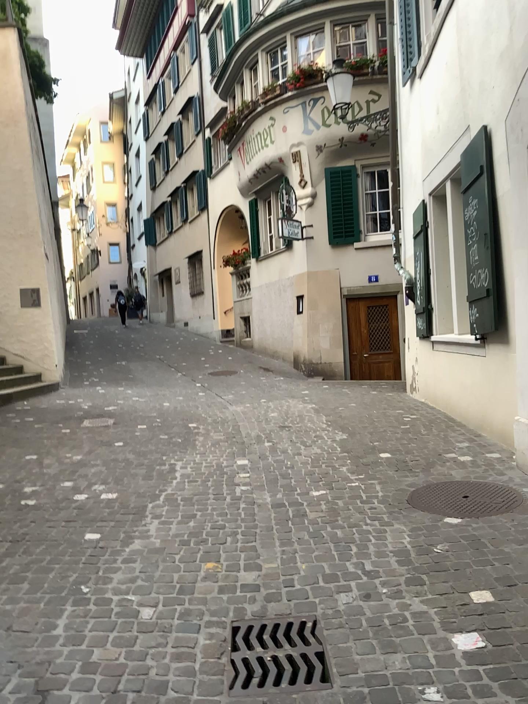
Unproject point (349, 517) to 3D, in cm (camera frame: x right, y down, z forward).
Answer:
(53, 105, 357)

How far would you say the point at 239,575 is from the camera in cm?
288

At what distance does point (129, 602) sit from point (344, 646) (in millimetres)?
976

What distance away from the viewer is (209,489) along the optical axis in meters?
4.16

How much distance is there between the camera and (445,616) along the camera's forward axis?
2.41 metres

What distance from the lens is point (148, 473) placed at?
4590 millimetres

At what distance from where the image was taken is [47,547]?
3217 mm

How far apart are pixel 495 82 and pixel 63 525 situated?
168 inches

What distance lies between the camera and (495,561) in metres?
2.83

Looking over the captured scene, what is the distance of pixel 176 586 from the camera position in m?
2.77

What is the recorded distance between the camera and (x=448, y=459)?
4.59 meters

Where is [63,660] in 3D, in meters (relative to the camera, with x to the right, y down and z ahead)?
(-0.75, 1.18, 2.19)

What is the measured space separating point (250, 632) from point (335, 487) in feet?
6.06

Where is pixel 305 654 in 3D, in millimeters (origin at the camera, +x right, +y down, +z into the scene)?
(161, 1180, 2229)

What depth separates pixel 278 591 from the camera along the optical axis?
2.72m

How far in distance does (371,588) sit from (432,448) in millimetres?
2433
